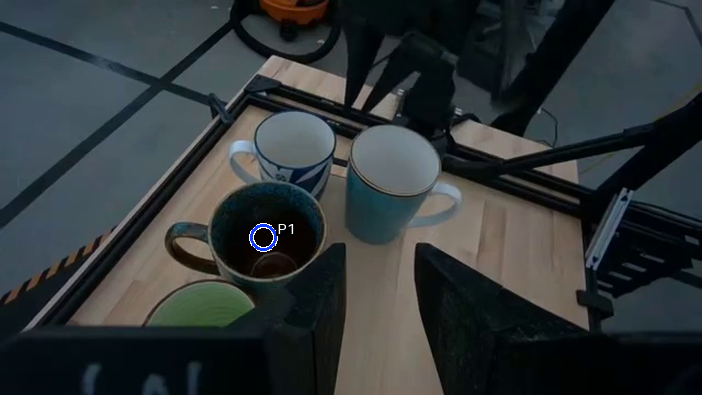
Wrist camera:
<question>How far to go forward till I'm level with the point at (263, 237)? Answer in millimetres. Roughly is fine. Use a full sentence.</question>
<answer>Along the gripper's pointing direction, the point at (263, 237) lies ahead of the fingertips by 238 mm.</answer>
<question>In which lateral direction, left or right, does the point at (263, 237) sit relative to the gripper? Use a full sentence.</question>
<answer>Horizontally, the point at (263, 237) is offset from the gripper to the left.</answer>
